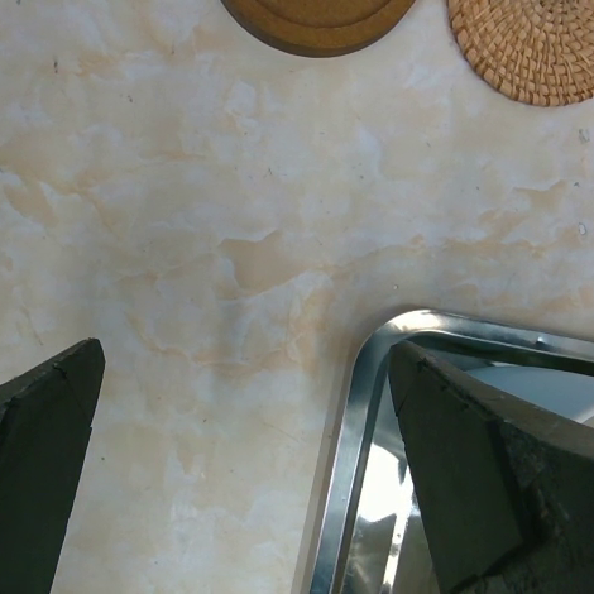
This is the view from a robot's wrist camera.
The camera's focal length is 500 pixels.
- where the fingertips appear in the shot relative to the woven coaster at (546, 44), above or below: below
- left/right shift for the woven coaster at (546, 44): right by 147 mm
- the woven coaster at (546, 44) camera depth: 240 mm
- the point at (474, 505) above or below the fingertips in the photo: below
